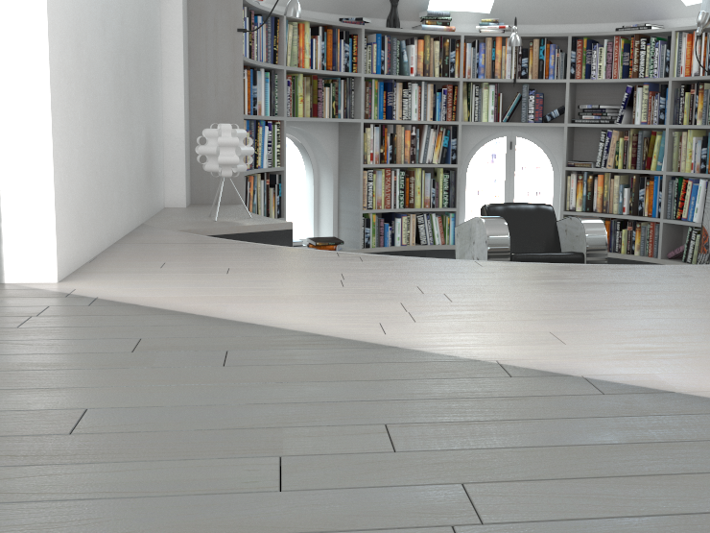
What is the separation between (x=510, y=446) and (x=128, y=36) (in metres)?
3.31

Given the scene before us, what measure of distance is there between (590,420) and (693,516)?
1.27 ft

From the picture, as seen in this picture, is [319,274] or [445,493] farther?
[319,274]

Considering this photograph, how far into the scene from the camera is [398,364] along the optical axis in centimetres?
188

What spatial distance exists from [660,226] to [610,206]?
0.50m

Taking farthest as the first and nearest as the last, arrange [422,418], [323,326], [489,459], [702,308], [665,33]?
[665,33] → [702,308] → [323,326] → [422,418] → [489,459]

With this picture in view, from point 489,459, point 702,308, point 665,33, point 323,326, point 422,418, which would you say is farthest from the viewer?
point 665,33

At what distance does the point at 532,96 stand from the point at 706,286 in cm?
483

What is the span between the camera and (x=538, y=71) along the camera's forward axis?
293 inches

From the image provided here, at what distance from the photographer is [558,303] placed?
2.54 m

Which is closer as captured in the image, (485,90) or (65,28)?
(65,28)

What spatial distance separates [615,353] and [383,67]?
5645mm

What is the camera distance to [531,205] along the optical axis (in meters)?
5.89

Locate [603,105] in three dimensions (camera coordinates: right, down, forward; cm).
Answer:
(213, -139, 718)

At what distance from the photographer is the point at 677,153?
268 inches

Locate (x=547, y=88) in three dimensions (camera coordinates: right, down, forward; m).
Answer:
(1.76, -1.62, 7.64)

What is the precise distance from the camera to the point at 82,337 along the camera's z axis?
2106 mm

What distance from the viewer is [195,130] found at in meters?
5.59

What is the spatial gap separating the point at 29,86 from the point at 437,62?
5138mm

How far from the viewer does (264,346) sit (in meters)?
2.03

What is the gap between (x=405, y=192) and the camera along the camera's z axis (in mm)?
7548

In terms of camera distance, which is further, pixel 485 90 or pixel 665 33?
pixel 485 90

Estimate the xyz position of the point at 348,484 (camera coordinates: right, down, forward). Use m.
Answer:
(-0.01, 0.32, 1.25)
